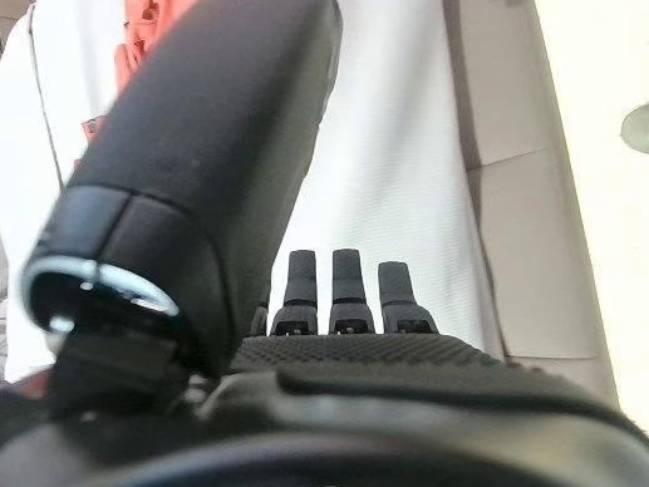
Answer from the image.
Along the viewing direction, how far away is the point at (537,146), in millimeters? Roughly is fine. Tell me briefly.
Estimated at 475 millimetres.
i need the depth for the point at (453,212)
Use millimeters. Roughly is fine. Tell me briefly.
About 451 millimetres from the camera.
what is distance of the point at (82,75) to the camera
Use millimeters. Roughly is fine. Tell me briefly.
697 millimetres.
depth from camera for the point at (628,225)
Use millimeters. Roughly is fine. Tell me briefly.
Roughly 575 millimetres.
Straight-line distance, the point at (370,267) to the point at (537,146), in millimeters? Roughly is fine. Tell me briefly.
250 millimetres or so.
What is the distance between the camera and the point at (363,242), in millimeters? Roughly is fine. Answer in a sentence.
It's 427 millimetres away.
